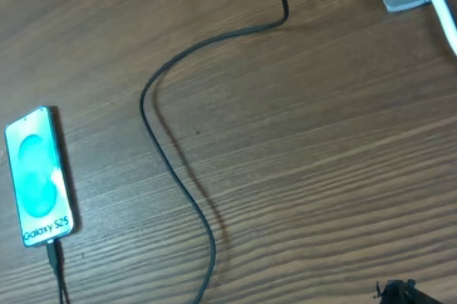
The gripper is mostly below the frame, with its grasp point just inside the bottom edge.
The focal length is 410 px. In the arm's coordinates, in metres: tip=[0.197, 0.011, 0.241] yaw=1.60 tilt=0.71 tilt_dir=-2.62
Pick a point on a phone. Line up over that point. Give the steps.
Phone: at (32, 137)
Where the gripper would land: (305, 247)
Error right in the picture ≈ -0.287 m
Error up in the picture ≈ 0.112 m
Picture right, in the arm's axes = (cos(yaw), sin(yaw)) = (cos(1.60), sin(1.60)) = (-0.029, 1.000)
Picture up, in the arm's axes = (-sin(yaw), cos(yaw)) = (-1.000, -0.029)
Move = error right · picture right + error up · picture up = -0.287 · (-0.029, 1.000) + 0.112 · (-1.000, -0.029) = (-0.104, -0.290) m
New position = tip + move = (0.197, 0.011) + (-0.104, -0.290) = (0.093, -0.279) m
Length of the move = √((-0.104)² + (-0.290)²) = 0.308 m
Lined up already (within 0.02 m)? 0.308 ≥ 0.02, so no
